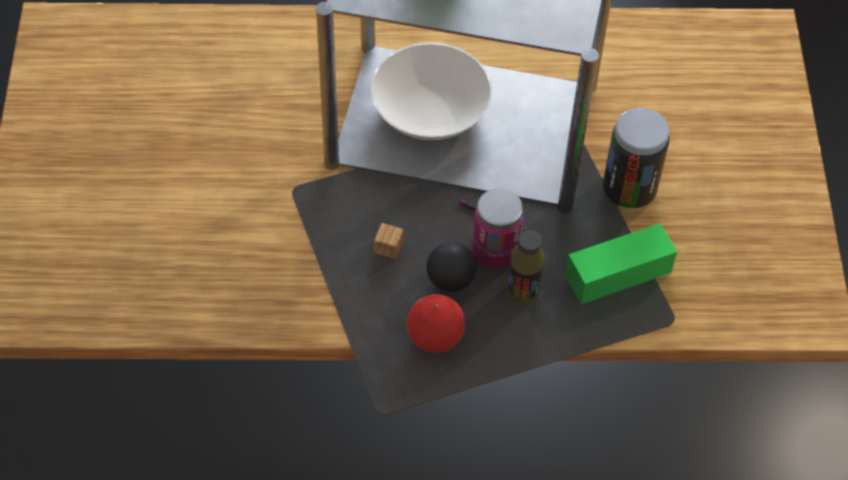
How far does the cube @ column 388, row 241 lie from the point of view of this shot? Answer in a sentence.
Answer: The cube @ column 388, row 241 is at a depth of 6.8 ft.
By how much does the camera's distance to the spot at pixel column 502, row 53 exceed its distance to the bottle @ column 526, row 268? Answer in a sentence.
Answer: The distance from the camera to the spot at pixel column 502, row 53 minus the distance to the bottle @ column 526, row 268 comes out to 1.1 ft.
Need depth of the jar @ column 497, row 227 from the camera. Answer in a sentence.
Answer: The camera depth at the jar @ column 497, row 227 is 6.6 ft.
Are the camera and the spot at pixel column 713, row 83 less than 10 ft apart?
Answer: Yes.
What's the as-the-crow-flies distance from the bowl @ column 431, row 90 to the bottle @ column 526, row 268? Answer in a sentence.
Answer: The segment joining the bowl @ column 431, row 90 and the bottle @ column 526, row 268 has a length of 1.3 ft.
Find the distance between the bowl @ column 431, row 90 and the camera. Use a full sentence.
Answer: The distance from the camera to the bowl @ column 431, row 90 comes out to 7.4 ft.
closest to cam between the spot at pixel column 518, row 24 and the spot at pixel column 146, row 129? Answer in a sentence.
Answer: Between the spot at pixel column 146, row 129 and the spot at pixel column 518, row 24, the nearer to the camera turns out to be the spot at pixel column 518, row 24.
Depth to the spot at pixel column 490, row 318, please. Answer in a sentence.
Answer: From the lens, the spot at pixel column 490, row 318 is about 6.8 ft away.
